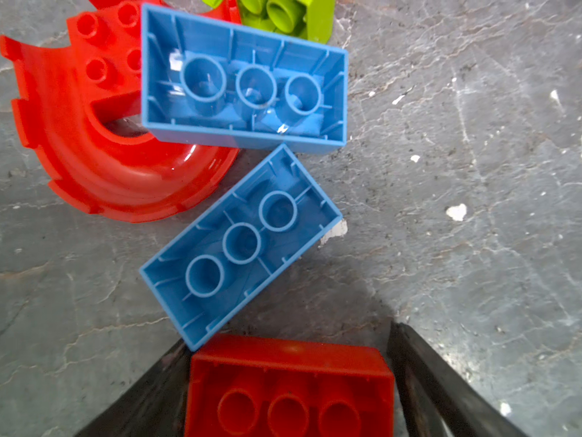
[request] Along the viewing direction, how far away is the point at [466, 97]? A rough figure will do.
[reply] 10 centimetres
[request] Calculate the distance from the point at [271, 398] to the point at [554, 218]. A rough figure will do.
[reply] 13 centimetres
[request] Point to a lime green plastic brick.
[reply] [287, 15]
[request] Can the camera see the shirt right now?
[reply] no
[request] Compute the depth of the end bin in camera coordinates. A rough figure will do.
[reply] not in this picture
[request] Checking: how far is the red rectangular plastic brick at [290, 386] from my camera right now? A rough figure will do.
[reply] 8 centimetres
